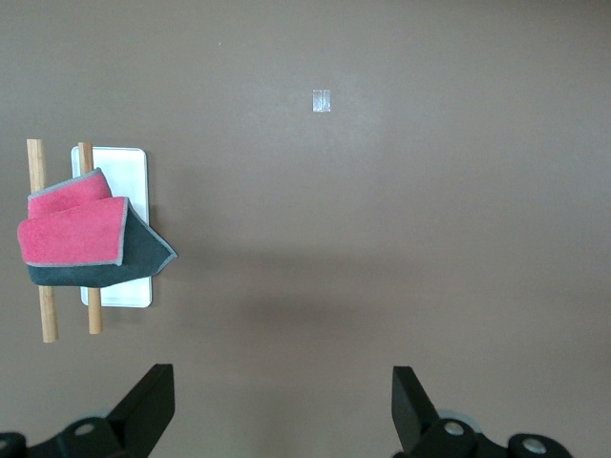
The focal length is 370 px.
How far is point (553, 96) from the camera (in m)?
0.523
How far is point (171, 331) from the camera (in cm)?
58.2
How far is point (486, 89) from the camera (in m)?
0.521
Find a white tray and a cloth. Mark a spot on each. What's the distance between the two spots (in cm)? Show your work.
White tray: at (121, 164), depth ~ 53.5 cm
Cloth: at (83, 238), depth ~ 43.7 cm
Gap across the image ~ 10.6 cm
Depth gap = 53.5 - 43.7 = 9.8 cm
Distance = sqrt(gap across the image**2 + depth gap**2) = sqrt(10.6**2 + 9.8**2) = 14.4 cm
